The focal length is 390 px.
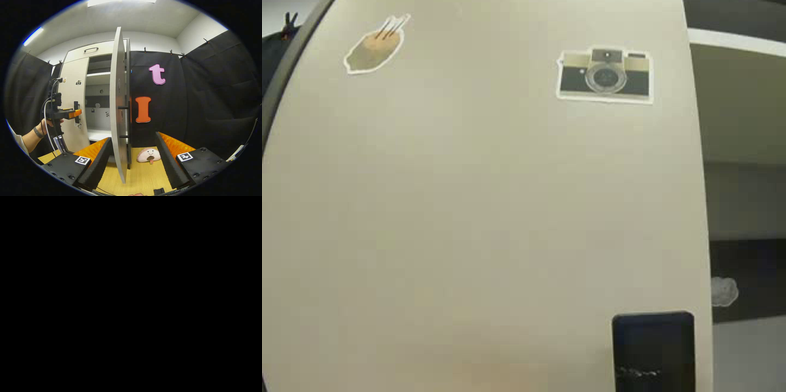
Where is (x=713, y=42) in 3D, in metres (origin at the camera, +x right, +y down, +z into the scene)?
(0.113, -0.117, 0.205)

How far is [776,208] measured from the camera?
17.42 inches

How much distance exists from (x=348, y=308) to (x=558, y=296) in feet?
0.370

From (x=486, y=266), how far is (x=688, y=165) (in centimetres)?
11.3

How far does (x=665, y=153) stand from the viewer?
17.8 cm

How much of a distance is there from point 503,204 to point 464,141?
43mm

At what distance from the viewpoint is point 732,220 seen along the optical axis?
45.4cm

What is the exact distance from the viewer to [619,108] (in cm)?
18.8

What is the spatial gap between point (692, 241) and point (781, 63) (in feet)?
0.561

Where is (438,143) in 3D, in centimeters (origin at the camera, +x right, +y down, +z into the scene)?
(-4.6, -3.0, 19.5)

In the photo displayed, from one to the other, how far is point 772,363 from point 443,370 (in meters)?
0.486

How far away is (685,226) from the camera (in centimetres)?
16.7

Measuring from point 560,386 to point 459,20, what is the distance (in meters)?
0.242

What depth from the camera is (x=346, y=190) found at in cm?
19.6

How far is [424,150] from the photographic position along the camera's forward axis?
19.5cm

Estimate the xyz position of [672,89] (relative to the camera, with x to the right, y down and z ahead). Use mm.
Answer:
(76, -67, 187)

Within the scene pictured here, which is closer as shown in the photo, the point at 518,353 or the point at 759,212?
the point at 518,353

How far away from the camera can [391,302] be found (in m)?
0.177

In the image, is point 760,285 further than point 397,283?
Yes

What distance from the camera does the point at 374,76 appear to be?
21.5 centimetres

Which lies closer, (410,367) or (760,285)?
(410,367)
